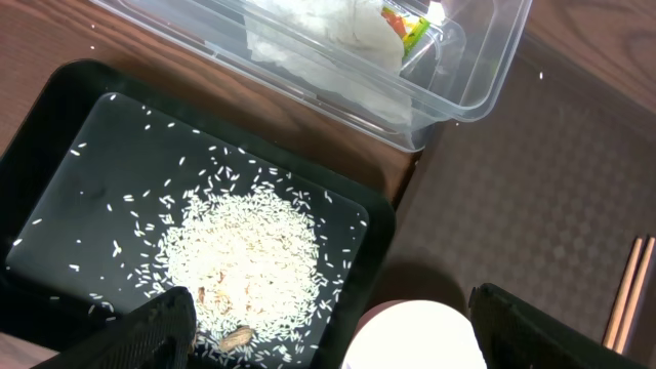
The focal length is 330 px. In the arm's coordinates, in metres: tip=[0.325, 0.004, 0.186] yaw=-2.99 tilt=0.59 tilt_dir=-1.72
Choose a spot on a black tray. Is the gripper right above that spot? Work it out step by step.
Black tray: pixel (48, 322)
Spot straight below the gripper: (284, 248)
Offset right in the image ≈ -0.171 m
Offset up in the image ≈ -0.053 m
Image right, in the arm's axes = (cos(yaw), sin(yaw)) = (cos(-2.99), sin(-2.99)) = (-0.989, -0.151)
Image up, in the arm's axes = (-sin(yaw), cos(yaw)) = (0.151, -0.989)
Move = offset right × image right + offset up × image up = -0.171 × (-0.989, -0.151) + (-0.053) × (0.151, -0.989) = (0.161, 0.078) m
Goal = tip + move = (0.325, 0.004) + (0.161, 0.078) = (0.486, 0.082) m
Distance to move = √(0.161² + 0.078²) = 0.179 m
Lined up (within 0.02 m)? 0.179 ≥ 0.02, so no
